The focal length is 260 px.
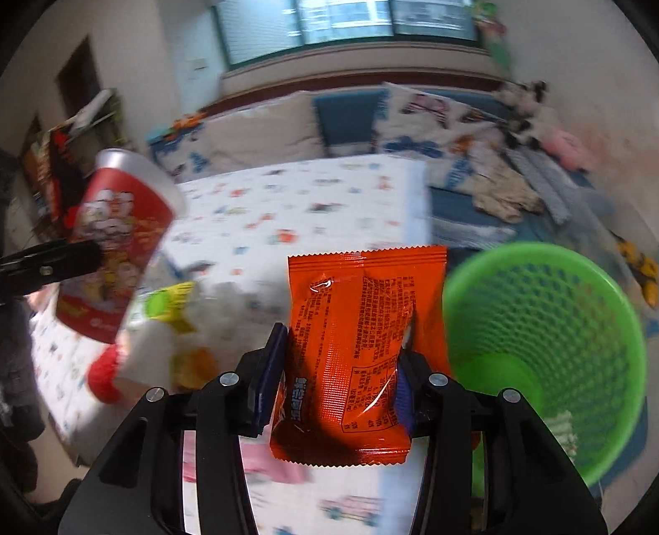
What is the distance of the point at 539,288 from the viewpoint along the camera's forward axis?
0.246 m

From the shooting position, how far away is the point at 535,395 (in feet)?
0.925

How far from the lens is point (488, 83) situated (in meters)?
0.960

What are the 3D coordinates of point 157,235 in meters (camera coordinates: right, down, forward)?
(-0.117, -0.022, 0.146)

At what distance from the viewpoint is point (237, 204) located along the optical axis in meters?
0.467

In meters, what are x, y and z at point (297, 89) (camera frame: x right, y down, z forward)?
(-0.193, -1.041, 1.236)

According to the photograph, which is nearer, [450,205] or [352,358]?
[352,358]

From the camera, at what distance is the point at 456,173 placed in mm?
872

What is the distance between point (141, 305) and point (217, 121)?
1.180m

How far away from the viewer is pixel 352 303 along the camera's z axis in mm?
113

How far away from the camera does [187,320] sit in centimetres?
25.0

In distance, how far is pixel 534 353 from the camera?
0.297 metres

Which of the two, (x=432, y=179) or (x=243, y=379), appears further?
(x=432, y=179)

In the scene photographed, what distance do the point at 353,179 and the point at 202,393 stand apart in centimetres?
44.7

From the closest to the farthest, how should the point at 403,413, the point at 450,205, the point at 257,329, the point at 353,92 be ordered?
the point at 403,413 → the point at 257,329 → the point at 450,205 → the point at 353,92

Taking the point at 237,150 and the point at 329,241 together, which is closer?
the point at 329,241

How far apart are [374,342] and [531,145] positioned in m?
1.168

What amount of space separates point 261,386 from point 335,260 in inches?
2.81

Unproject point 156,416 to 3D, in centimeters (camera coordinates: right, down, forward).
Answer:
(-5.1, 4.4, 5.3)

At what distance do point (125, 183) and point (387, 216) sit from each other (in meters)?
0.328

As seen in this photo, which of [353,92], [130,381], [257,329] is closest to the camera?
[130,381]

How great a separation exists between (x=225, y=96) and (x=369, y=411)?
221.5cm

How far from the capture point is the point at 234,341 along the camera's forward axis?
26.1cm
